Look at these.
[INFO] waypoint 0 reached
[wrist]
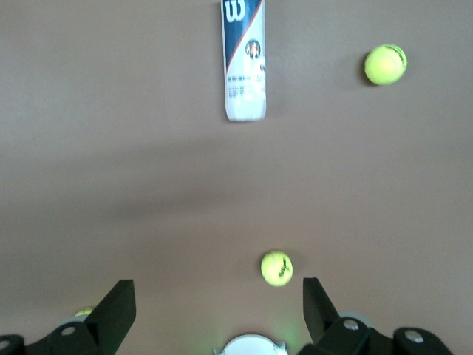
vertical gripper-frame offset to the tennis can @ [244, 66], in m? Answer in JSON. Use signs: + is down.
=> {"down_m": -0.208}
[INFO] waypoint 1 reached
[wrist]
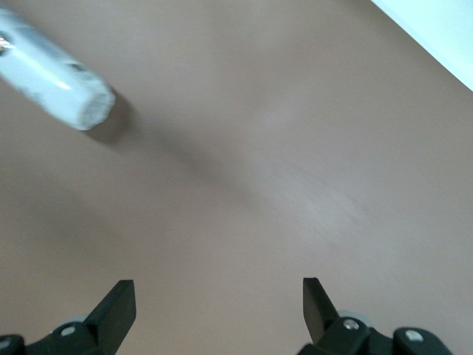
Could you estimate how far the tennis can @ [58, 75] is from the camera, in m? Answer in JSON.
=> {"answer_m": 0.307}
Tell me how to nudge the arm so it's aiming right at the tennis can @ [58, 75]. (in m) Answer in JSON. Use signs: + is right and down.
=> {"right_m": -0.182, "down_m": -0.154}
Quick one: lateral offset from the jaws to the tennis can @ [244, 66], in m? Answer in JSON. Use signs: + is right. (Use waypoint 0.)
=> {"right_m": 0.024}
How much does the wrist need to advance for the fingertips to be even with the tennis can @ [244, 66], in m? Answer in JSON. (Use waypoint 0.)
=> {"answer_m": 0.337}
